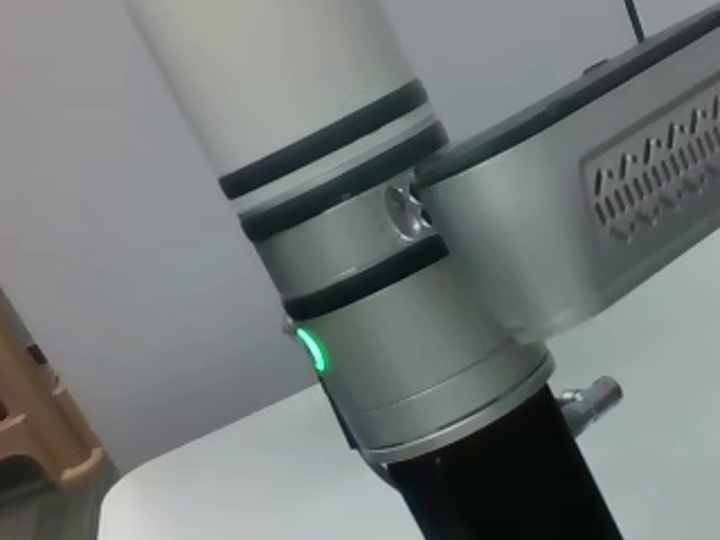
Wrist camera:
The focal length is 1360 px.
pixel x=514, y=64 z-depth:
77.3 centimeters.
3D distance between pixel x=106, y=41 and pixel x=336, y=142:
44.3 centimeters.
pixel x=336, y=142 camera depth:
32.8 centimeters.
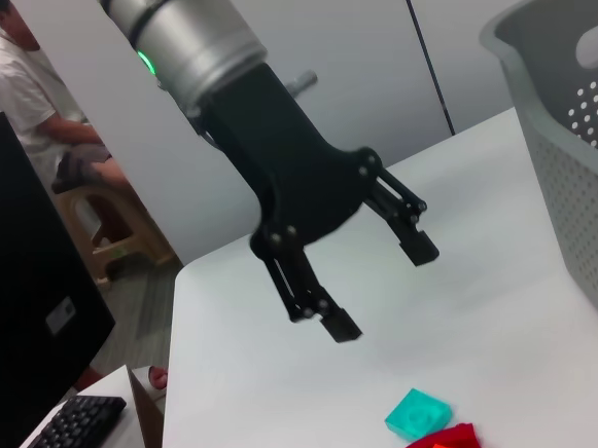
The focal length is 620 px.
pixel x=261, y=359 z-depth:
53.7 centimeters.
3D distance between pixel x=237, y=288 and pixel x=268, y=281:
3.7 centimeters.
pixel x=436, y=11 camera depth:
68.7 centimeters.
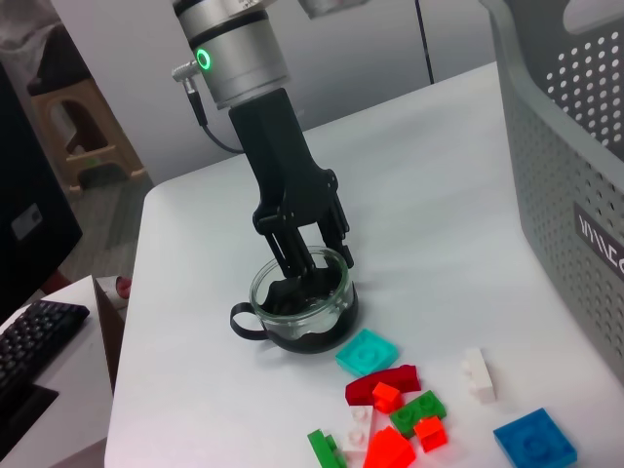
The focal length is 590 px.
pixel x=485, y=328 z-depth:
40.1 centimeters.
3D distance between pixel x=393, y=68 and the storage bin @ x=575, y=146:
47.8 centimeters.
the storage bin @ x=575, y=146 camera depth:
27.0 centimeters.
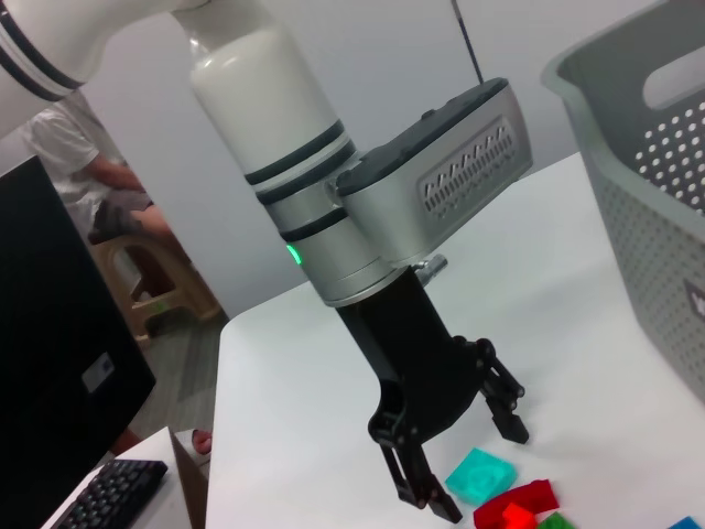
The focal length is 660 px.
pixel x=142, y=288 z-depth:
271.1 centimeters.
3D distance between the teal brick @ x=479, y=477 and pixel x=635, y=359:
13.2 centimeters.
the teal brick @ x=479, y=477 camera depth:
40.5 centimeters.
